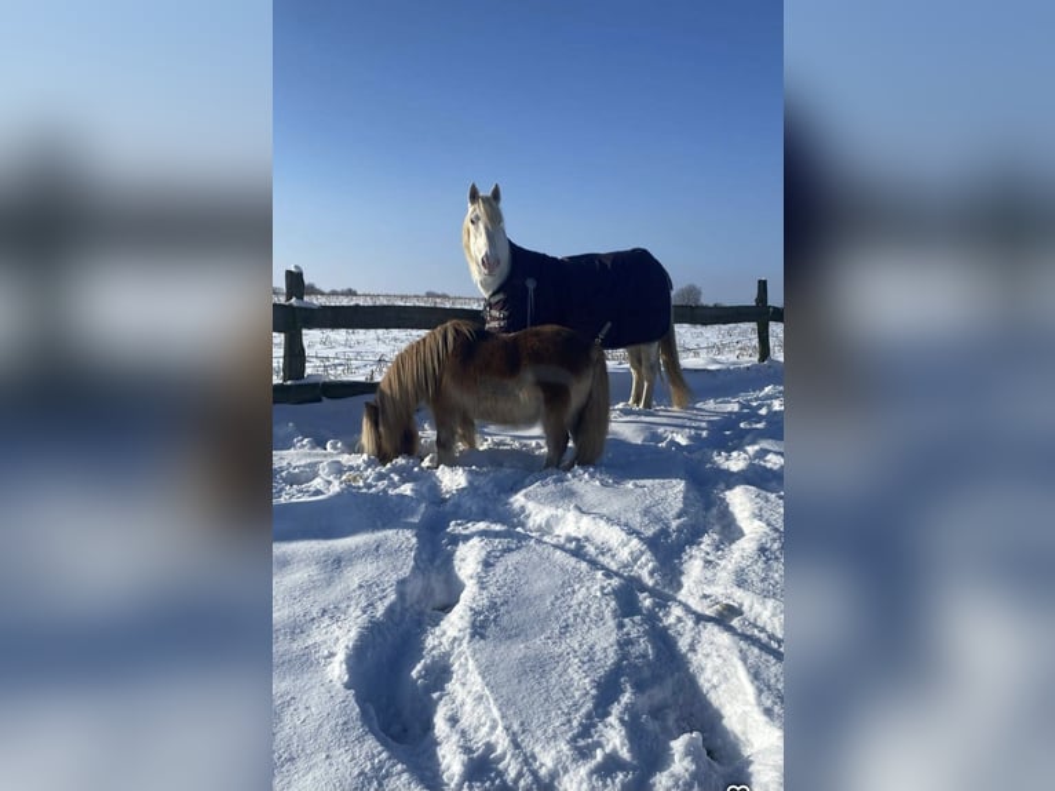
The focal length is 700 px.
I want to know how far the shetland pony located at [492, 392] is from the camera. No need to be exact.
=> Approximately 389 cm.
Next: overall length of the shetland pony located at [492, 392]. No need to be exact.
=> Approximately 136 cm.
